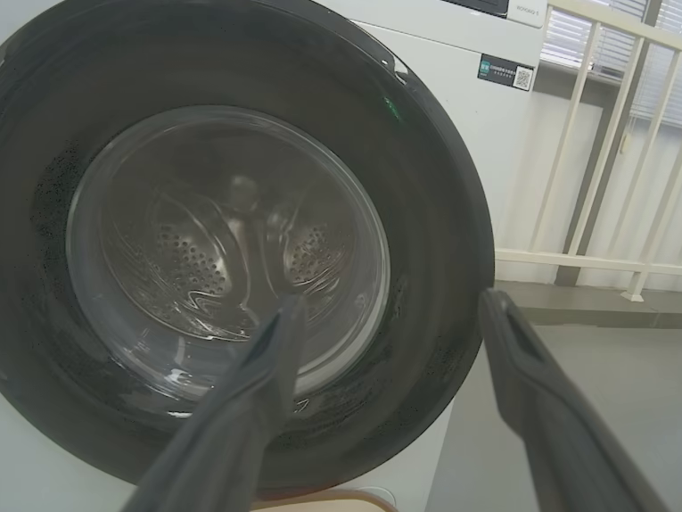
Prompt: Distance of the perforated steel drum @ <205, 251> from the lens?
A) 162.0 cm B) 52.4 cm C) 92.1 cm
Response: B

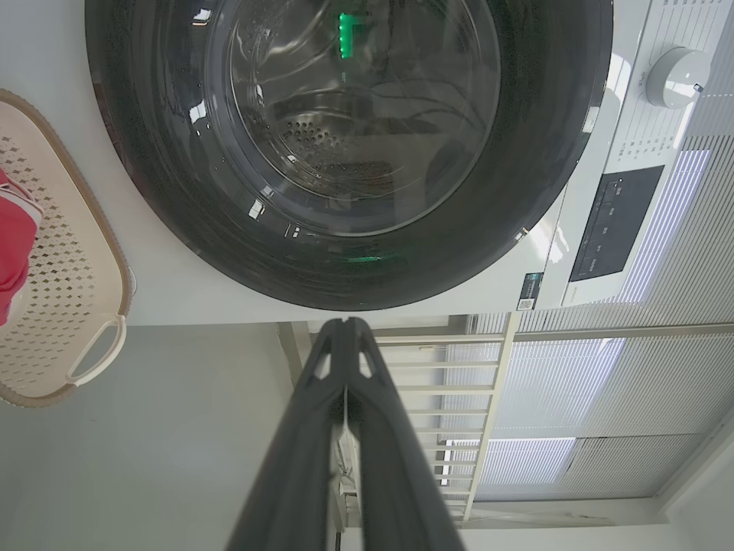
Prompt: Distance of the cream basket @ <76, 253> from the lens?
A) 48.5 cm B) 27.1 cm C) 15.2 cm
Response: A

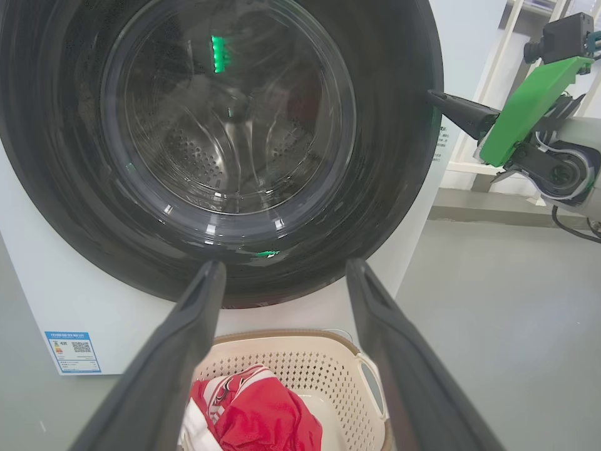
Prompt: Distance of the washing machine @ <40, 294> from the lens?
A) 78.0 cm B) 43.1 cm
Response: B

